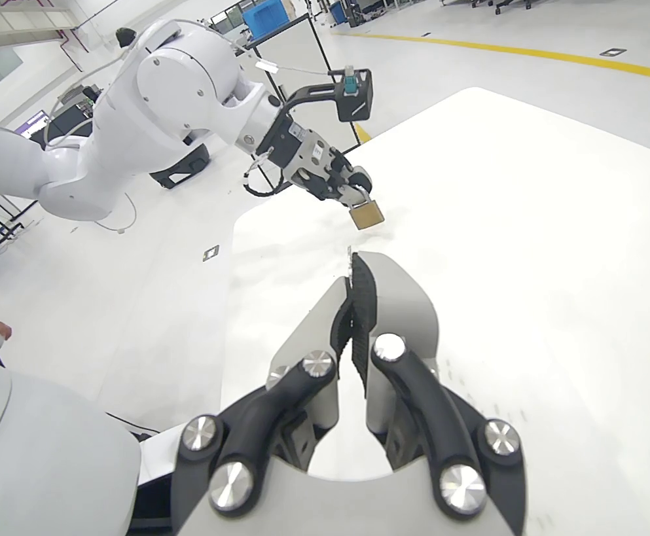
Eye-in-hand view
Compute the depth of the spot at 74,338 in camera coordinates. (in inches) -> about 89.9 in
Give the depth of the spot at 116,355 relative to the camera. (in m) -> about 1.918 m
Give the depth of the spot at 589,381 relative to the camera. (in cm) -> about 21.6 cm
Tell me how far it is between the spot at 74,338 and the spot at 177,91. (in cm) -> about 267.5 cm
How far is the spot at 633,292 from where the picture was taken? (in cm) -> about 24.3 cm
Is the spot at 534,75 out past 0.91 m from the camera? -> yes
